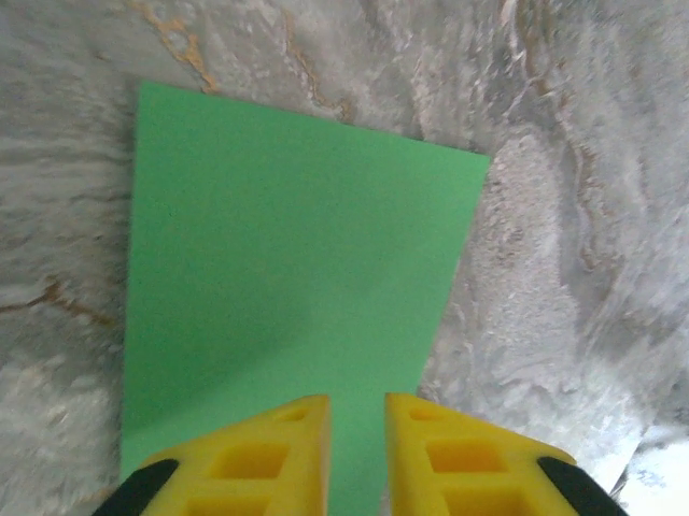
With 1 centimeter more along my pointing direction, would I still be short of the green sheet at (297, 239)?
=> Yes.
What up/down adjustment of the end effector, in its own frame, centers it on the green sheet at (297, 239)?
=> Shift 3.3 cm up.
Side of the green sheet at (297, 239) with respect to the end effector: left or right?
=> Confirmed: left.
